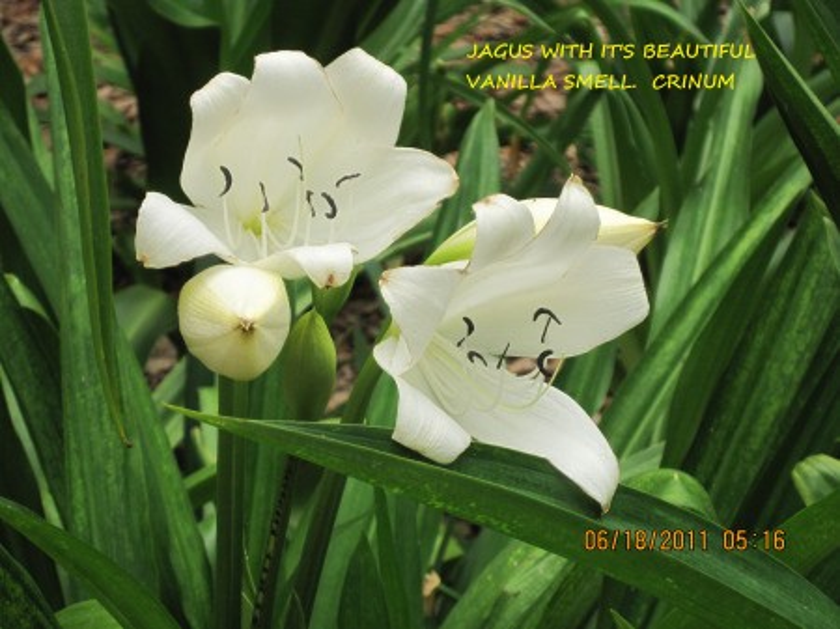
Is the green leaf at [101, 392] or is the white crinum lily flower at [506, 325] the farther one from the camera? The green leaf.
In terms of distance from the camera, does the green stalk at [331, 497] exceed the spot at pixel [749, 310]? No.
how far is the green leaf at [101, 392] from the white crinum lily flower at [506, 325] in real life About 9.4 inches.
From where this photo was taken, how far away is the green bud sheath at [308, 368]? About 28.6 inches.
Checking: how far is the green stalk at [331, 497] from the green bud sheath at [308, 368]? About 2.9 inches.
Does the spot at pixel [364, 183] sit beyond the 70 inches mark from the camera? No.
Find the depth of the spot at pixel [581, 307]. About 29.2 inches.
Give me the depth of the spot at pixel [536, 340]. About 29.7 inches.
